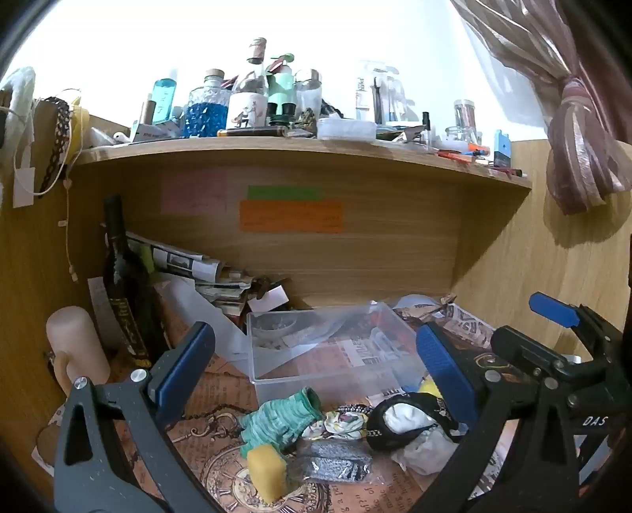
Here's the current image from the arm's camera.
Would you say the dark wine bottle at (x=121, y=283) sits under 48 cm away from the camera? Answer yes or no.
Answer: Yes.
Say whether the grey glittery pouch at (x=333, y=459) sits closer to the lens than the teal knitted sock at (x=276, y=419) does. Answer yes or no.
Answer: Yes.
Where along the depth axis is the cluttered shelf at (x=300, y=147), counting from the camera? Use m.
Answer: 0.247 m.
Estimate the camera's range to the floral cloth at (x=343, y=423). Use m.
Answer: 0.224 m.
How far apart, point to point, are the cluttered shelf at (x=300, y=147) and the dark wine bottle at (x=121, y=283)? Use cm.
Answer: 28.2 cm.
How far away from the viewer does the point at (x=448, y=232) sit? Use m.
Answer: 0.543 m.
